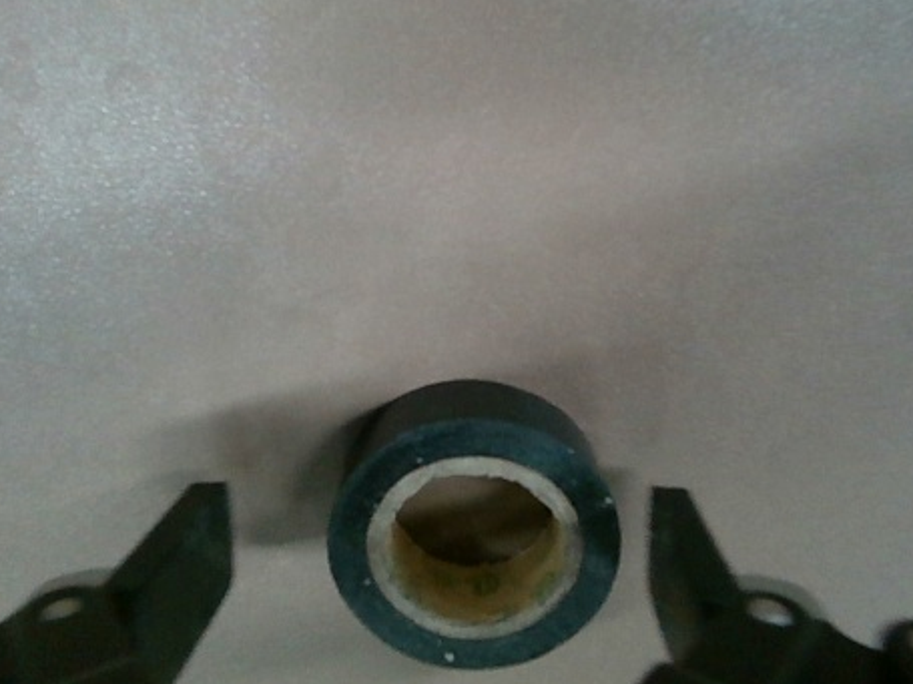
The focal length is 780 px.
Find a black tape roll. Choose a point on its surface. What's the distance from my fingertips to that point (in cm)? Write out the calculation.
Where the fingertips would meet: pixel (439, 543), depth ≈ 16.4 cm
Black tape roll: pixel (466, 612), depth ≈ 14.9 cm
Ahead = object depth - fingertip depth = 14.9 - 16.4 = -1.5 cm
Right of the fingertips ≈ 0.6 cm
Down from the fingertips ≈ 0.8 cm
Total distance = √(ahead² + right² + down²) = √((-1.5)² + 0.6² + 0.8²) = 1.8 cm
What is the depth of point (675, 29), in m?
0.139
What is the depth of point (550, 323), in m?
0.150
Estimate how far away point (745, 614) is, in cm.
10.7
